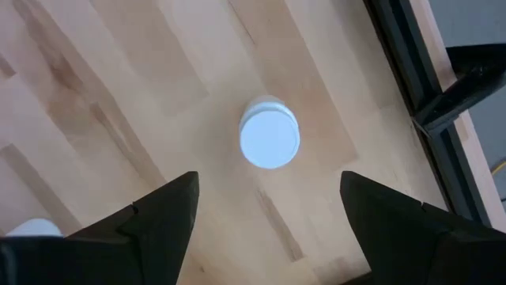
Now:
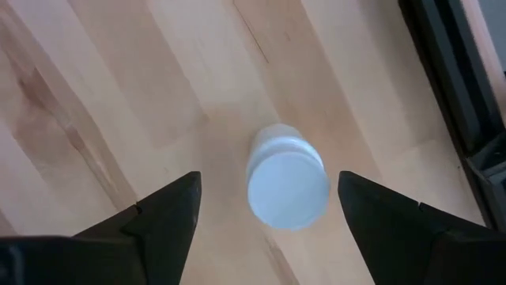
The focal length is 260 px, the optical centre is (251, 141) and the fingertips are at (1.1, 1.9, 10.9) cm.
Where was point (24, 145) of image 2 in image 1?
[56, 120]
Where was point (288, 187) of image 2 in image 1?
[271, 136]
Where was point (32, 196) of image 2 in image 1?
[65, 163]
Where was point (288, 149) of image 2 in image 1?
[270, 109]
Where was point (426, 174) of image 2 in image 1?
[386, 133]
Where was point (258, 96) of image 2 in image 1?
[249, 73]
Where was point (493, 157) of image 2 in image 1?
[432, 114]
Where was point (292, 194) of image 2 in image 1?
[274, 141]
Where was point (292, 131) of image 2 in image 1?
[276, 99]
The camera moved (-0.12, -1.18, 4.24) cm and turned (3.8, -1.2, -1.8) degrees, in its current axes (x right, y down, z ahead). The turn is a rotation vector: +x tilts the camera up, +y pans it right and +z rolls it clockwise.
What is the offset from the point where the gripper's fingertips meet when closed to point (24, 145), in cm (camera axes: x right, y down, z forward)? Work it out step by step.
Match in image 1: (56, 120)
Lens distortion: small
Corrected for the turn = (56, 120) rotated by (-3.8, 1.2, 1.8) degrees = (66, 132)
Disparity in x = 66 - 24 = 42 px
Pixels from centre = 66 - 251 = -185 px
Depth = (focal length * move right - pixels from centre * move ahead) / disparity = (260 * (-0.12) - (-185) * 4.24) / 42 = (-31.2 - (-784.4)) / 42 = 753.2 / 42 = 17.9 cm
Right of the camera: about -15.9 cm
Down from the camera: about 0.3 cm
From the fingertips = (right, down, depth) - fingertips = (-15.9, 0.3, 17.9) - (1.1, 1.9, 10.9) = (-17.0, -1.6, 7.0) cm
Would the fingertips close on that exact spot? no
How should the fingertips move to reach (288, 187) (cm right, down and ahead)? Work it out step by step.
Match in image 1: (271, 136)
Lens distortion: small
Corrected for the turn = (271, 136) rotated by (-3.8, 1.2, 1.8) degrees = (276, 154)
Disparity in y = 154 - 187 = -33 px
Pixels from centre = 154 - 141 = 13 px
Depth = (focal length * move down - pixels from centre * move ahead) / disparity = (260 * (-1.18) - 13 * 4.24) / (-33) = (-306.8 - 55.12) / (-33) = -361.92 / (-33) = 11.0 cm
Right of the camera = (x - centre x) * depth / focal length = (288 - 251) * 11.0 / 260 = 1.6 cm
Down from the camera = (y - centre y) * depth / focal length = (187 - 141) * 11.0 / 260 = 1.9 cm
From the fingertips = (right, down, depth) - fingertips = (1.6, 1.9, 11.0) - (1.1, 1.9, 10.9) = (0.5, 0.0, 0.1) cm
Would the fingertips close on that exact spot? yes
